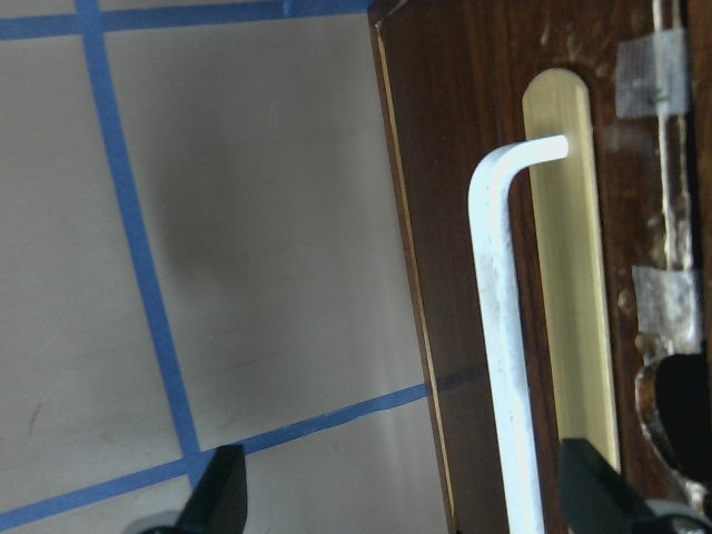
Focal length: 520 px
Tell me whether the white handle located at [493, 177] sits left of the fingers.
No

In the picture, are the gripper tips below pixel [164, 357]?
Yes

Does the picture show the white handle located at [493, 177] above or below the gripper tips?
Above

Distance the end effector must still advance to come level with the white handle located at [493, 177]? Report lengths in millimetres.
About 8 millimetres

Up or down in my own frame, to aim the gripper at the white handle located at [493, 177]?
Up

